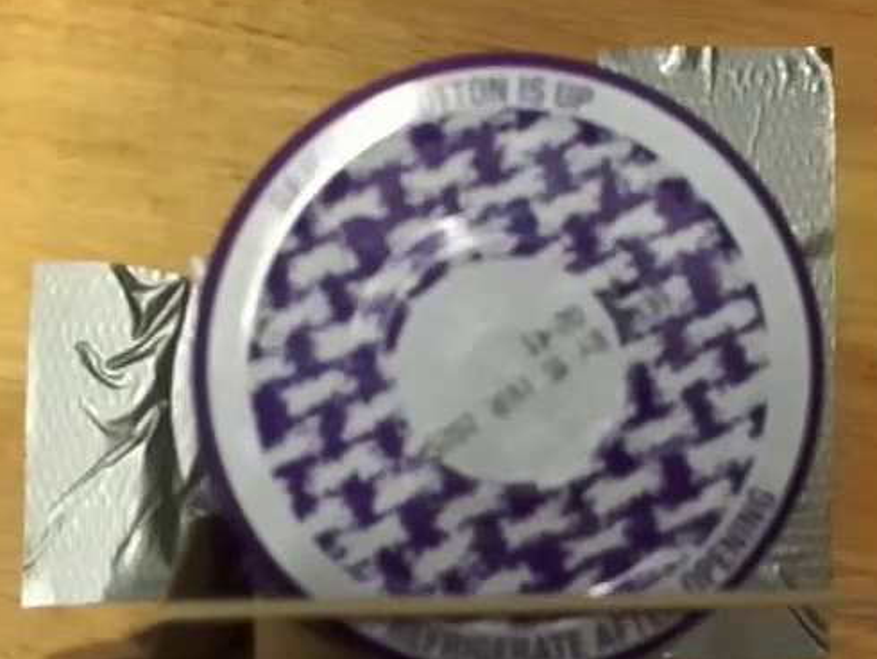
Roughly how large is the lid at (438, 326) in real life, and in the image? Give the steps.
Real span ≈ 6.3 cm
Opposite edges: (199, 326), (817, 326)
Span in the image = 817 − 199 = 618 px
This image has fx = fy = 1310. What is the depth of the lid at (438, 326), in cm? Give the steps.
Depth = focal length × real span ÷ span in the image = 1310 × 6.3 ÷ 618 = 13.4 cm
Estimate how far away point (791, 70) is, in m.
0.27
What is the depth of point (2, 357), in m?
0.27
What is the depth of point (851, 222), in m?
0.27
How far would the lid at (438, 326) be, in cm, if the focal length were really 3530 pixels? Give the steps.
Depth = focal length × real span ÷ span in the image = 3530 × 6.3 ÷ 618 = 36.0 cm
